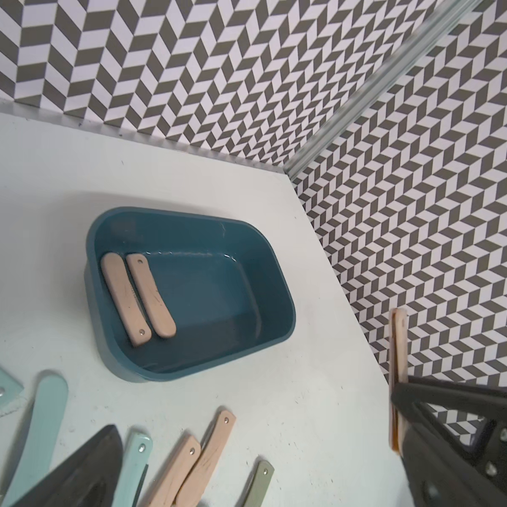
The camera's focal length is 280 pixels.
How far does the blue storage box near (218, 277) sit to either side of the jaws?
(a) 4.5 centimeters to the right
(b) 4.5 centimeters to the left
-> b
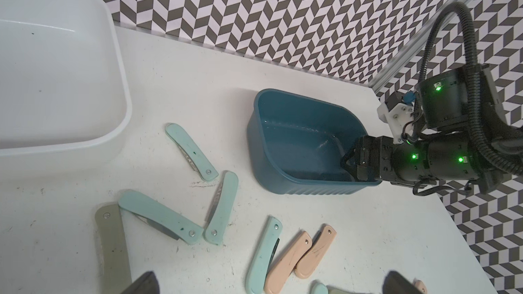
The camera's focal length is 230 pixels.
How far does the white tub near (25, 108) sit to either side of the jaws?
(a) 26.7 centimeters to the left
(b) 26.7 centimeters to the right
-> a
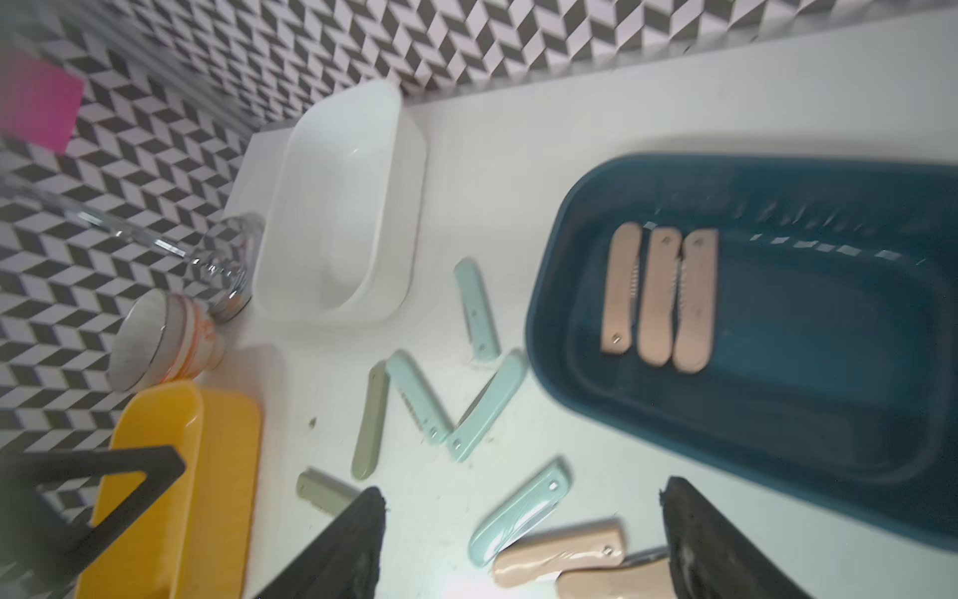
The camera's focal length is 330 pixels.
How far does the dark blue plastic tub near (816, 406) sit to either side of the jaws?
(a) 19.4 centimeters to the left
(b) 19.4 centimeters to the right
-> b
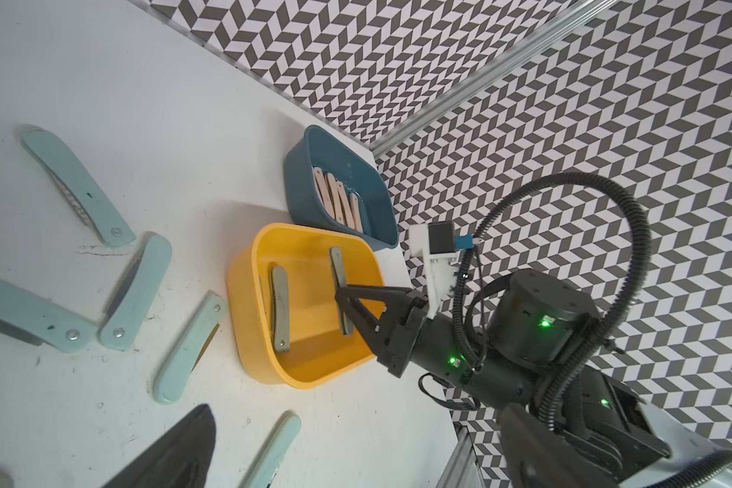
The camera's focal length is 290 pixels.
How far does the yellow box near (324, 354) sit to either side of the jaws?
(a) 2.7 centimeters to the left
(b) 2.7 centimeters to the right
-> a
